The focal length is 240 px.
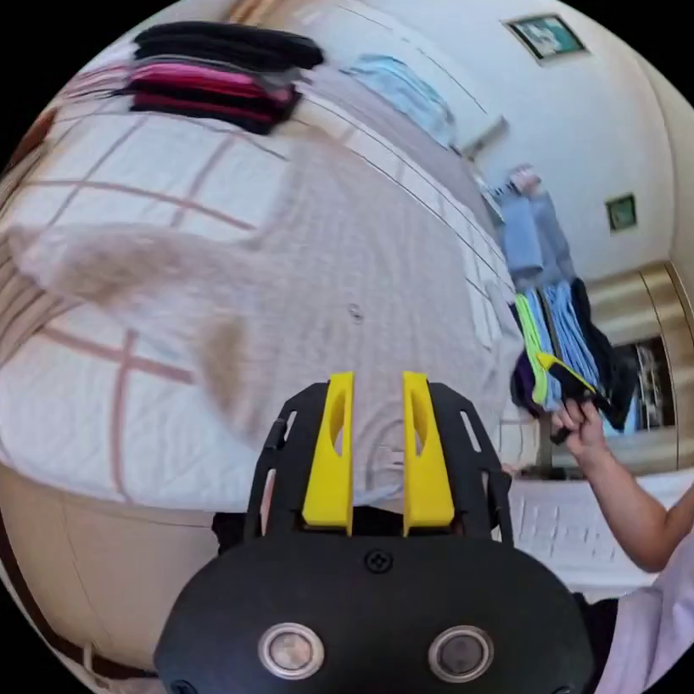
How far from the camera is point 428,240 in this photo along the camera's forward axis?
523 mm

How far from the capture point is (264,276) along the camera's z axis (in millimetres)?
263

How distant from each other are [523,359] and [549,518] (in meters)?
1.982

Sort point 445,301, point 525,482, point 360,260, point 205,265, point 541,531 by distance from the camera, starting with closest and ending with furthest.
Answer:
point 205,265
point 360,260
point 445,301
point 541,531
point 525,482

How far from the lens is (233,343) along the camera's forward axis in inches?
8.99

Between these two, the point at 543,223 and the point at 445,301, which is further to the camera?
the point at 543,223

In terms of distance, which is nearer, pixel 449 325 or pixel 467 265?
pixel 449 325

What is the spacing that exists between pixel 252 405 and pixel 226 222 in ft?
0.724

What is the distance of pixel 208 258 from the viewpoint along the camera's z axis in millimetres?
233

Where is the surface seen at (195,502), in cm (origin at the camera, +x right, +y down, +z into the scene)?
(-15.7, 14.7, 17.7)

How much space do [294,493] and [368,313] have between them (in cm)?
28.8

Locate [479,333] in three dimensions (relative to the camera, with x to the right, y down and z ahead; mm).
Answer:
(346, -45, 565)

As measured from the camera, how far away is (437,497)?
59 millimetres

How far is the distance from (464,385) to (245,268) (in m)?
0.429

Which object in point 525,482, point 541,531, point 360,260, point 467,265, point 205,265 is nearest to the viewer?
point 205,265

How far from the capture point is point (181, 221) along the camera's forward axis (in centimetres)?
22.4

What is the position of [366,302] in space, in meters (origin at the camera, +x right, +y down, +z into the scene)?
(0.027, -0.064, 0.336)

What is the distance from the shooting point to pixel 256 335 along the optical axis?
0.243 meters

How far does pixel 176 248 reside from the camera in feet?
0.703

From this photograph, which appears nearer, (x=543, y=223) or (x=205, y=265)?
(x=205, y=265)

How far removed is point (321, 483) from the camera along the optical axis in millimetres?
67

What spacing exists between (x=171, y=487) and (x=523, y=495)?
2.722 metres

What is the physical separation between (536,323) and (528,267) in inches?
61.26
